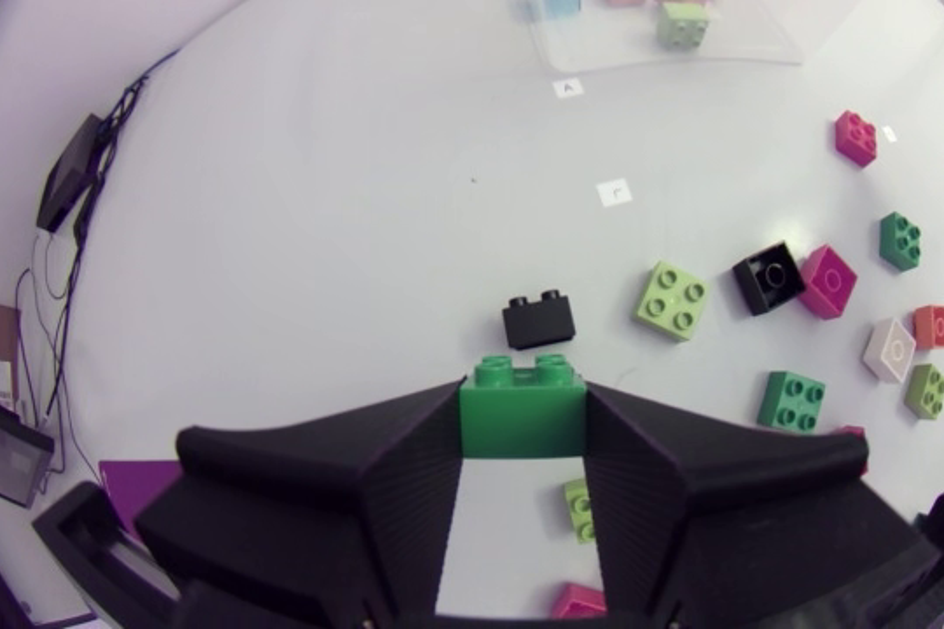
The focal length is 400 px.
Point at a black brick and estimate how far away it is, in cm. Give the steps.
Pixel: (539, 318)
Edges: (506, 326), (571, 313)
Apparent size = √((571 - 506)² + (326 - 313)²) = 66 px
Real size ≈ 3.1 cm
Distance from the camera = focal length × real size / apparent size = 400 × 3.1 / 66 = 18.8 cm
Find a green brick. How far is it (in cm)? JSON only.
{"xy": [523, 414], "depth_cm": 9.6}
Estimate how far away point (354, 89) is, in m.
0.265
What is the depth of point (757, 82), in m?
0.234
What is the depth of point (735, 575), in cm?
3.1
